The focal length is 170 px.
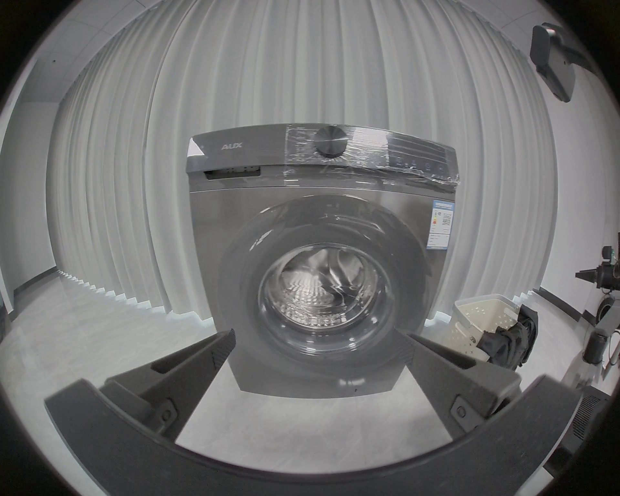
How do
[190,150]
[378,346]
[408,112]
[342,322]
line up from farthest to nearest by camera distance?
[408,112] → [342,322] → [378,346] → [190,150]

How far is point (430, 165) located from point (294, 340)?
20.55 inches

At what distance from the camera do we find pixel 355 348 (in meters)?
0.39

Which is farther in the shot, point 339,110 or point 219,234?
point 339,110

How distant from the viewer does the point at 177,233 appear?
2.407ft

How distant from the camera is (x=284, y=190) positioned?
29.7cm

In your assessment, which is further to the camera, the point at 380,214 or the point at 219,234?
the point at 219,234

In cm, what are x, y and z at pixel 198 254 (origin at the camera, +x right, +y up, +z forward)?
(-25.3, -1.6, 34.1)

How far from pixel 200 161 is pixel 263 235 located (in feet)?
0.66

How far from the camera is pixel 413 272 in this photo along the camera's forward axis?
30.9 centimetres

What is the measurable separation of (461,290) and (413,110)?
105.5 cm

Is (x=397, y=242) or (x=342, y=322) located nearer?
(x=397, y=242)

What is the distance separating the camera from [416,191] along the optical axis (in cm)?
29.4

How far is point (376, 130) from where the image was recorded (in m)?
0.27

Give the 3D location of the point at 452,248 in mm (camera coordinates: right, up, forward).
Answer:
(771, -4, 738)

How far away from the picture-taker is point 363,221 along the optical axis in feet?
0.94

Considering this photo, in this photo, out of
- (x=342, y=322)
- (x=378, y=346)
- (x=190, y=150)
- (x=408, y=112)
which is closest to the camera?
(x=190, y=150)

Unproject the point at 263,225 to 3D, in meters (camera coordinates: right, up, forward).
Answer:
(-0.080, 0.039, 0.288)

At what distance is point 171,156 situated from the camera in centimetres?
62.2

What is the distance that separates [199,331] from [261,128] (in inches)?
40.63

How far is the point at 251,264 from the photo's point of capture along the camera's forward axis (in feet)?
1.05

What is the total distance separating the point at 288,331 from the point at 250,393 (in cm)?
39.1

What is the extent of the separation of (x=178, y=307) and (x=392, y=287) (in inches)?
46.56
